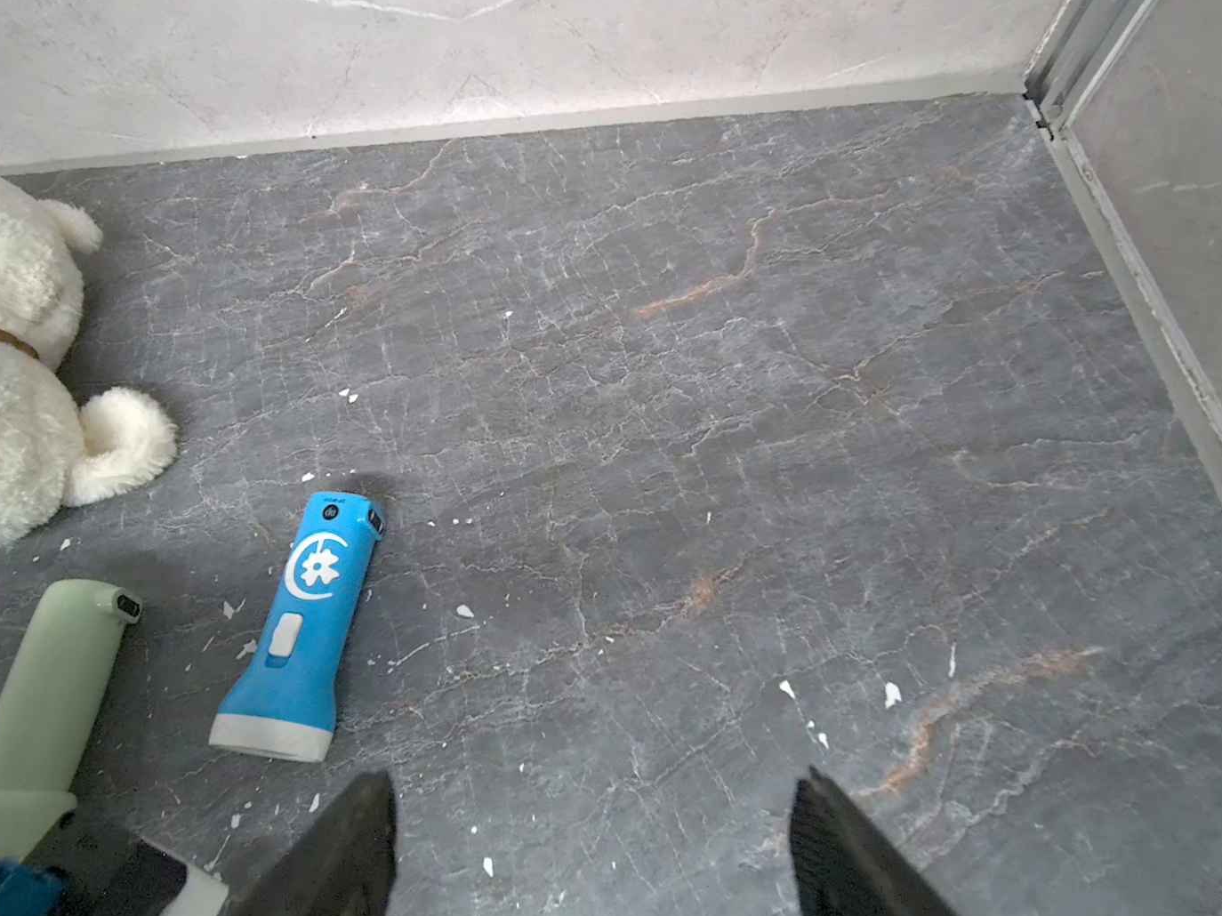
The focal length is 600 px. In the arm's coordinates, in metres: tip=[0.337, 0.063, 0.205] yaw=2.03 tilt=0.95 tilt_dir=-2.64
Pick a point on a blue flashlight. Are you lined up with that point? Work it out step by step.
Blue flashlight: at (304, 629)
Spot straight below the gripper: (626, 800)
Error right in the image ≈ -0.144 m
Error up in the image ≈ 0.063 m
Image right, in the arm's axes = (cos(yaw), sin(yaw)) = (cos(2.03), sin(2.03)) = (-0.443, 0.896)
Image up, in the arm's axes = (-sin(yaw), cos(yaw)) = (-0.896, -0.443)
Move = error right × image right + error up × image up = -0.144 × (-0.443, 0.896) + 0.063 × (-0.896, -0.443) = (0.007, -0.157) m
Goal = tip + move = (0.337, 0.063) + (0.007, -0.157) = (0.344, -0.094) m
Distance to move = √(0.007² + (-0.157)²) = 0.157 m
Lined up (within 0.02 m)? 0.157 ≥ 0.02, so no
